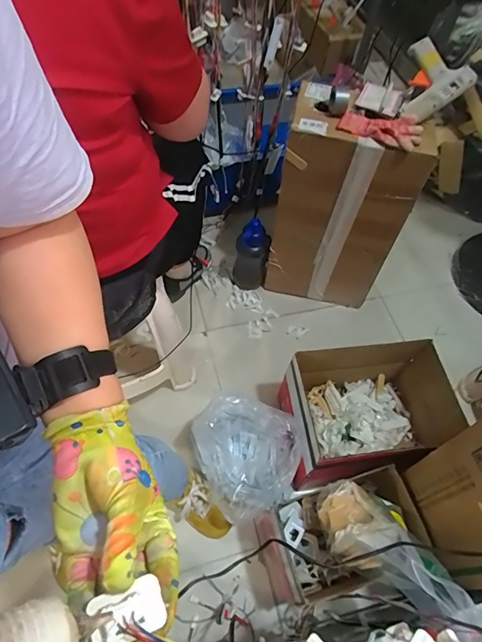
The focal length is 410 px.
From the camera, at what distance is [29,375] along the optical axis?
0.315 meters

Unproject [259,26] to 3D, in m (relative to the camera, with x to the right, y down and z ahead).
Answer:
(0.045, -0.720, 0.996)

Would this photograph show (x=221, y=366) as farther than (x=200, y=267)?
No

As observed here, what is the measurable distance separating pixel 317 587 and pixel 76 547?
75.3 cm

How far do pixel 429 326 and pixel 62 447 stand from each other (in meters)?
1.355

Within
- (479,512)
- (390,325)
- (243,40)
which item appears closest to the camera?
(479,512)

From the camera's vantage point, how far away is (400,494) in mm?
842

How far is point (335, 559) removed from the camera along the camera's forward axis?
0.883m

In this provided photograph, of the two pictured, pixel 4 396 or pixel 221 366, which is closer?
pixel 4 396

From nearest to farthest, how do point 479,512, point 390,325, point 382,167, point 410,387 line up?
point 479,512
point 382,167
point 410,387
point 390,325

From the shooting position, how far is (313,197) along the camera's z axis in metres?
1.035

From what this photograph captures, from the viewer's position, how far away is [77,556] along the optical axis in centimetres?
29.5

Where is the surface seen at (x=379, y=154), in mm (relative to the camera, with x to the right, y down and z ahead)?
(302, -363, 889)

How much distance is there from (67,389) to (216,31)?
0.989 m

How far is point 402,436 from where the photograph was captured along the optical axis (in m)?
1.081

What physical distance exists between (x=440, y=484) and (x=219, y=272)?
92.0 centimetres

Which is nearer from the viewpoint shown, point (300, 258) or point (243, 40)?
point (300, 258)

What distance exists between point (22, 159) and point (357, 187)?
0.851 m

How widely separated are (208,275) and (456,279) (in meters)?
0.915

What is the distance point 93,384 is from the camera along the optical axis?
32.0 centimetres

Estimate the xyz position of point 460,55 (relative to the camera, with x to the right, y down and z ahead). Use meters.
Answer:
(0.876, -1.060, 1.623)

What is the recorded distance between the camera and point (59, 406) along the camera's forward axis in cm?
31.3

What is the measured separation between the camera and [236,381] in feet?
3.886
